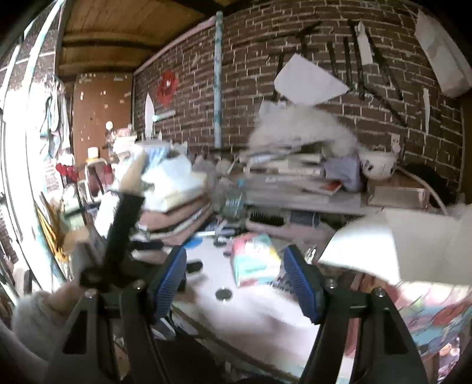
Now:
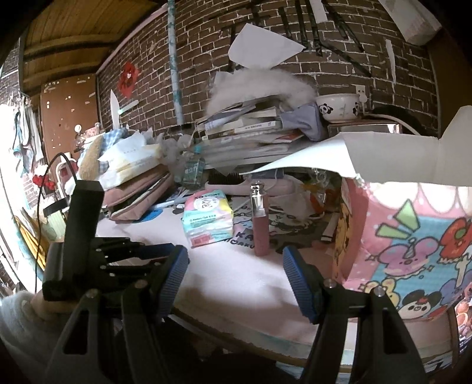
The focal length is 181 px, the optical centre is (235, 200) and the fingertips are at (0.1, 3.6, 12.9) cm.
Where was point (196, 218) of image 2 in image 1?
[250, 266]
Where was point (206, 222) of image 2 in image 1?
[258, 269]
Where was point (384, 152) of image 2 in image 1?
[413, 229]
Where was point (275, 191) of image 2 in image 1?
[313, 239]
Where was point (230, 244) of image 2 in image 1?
[272, 287]
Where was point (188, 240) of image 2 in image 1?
[237, 281]
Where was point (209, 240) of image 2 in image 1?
[255, 283]
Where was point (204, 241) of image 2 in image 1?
[250, 283]
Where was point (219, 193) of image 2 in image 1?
[267, 238]
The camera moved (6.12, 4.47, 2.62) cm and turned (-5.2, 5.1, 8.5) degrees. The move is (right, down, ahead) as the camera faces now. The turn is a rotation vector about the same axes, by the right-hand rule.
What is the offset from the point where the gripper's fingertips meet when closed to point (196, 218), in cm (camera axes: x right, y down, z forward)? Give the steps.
Match in image 1: (250, 266)
Lens distortion: small
With the camera's turn undone = (250, 266) rotated by (5.2, -5.1, -8.5) degrees = (242, 246)
Disparity in x = 242 - 196 = 46 px
Pixels from centre = 242 - 235 = 7 px
Depth = (focal length * move right - pixels from centre * move ahead) / disparity = (181 * 6.12 - 7 * 2.62) / 46 = (1107.72 - 18.34) / 46 = 1089.38 / 46 = 23.7 cm
Right of the camera ≈ -5.3 cm
Down from the camera ≈ 2.5 cm
Offset = (right, down, depth) - fingertips = (-5.3, 2.5, 23.7) - (0.1, 3.6, 12.9) = (-5.4, -1.1, 10.8) cm
Between the fingers? no
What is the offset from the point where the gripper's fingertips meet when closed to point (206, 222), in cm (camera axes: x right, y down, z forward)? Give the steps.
Match in image 1: (258, 269)
Lens distortion: small
With the camera's turn undone = (258, 269) rotated by (5.2, -5.1, -8.5) degrees = (250, 247)
Disparity in x = 250 - 206 = 44 px
Pixels from centre = 250 - 235 = 15 px
Depth = (focal length * move right - pixels from centre * move ahead) / disparity = (181 * 6.12 - 15 * 2.62) / 44 = (1107.72 - 39.3) / 44 = 1068.42 / 44 = 24.3 cm
Right of the camera = (x - centre x) * depth / focal length = (206 - 235) * 24.3 / 181 = -3.9 cm
Down from the camera = (y - centre y) * depth / focal length = (222 - 200) * 24.3 / 181 = 3.0 cm
Offset = (right, down, depth) - fingertips = (-3.9, 3.0, 24.3) - (0.1, 3.6, 12.9) = (-4.0, -0.6, 11.4) cm
Between the fingers? no
